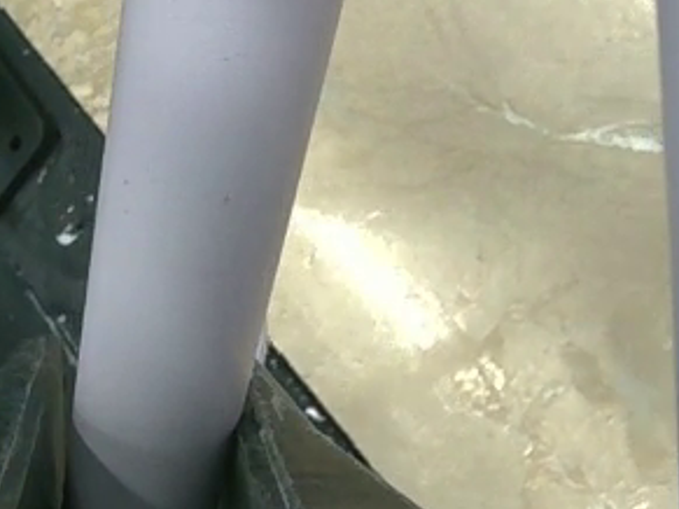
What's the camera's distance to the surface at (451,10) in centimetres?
32.2

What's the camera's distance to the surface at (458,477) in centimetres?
30.7

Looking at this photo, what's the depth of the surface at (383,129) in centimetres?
32.8

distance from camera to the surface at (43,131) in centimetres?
38.0

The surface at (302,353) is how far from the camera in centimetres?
33.3

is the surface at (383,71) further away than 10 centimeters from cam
yes

